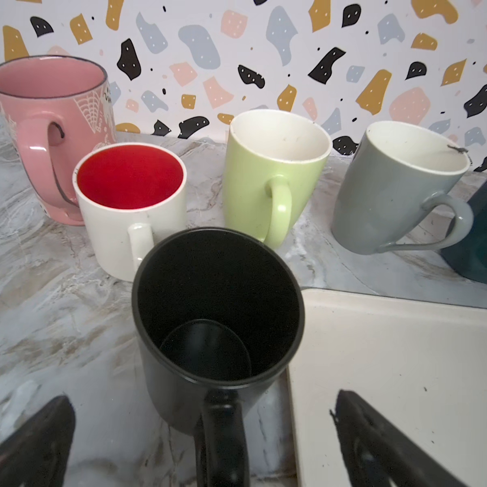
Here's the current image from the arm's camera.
### What move in the plane normal to the approach direction makes the tool tip face the pink mug at (71, 129) head-on (inches)? Answer in JSON. Use signs: + is right and down.
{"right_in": -4.0, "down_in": -2.9}

### Tell me the gap between the fingertips and the green mug at (280, 146). Measure in inches. Answer in JSON.
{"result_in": 8.8}

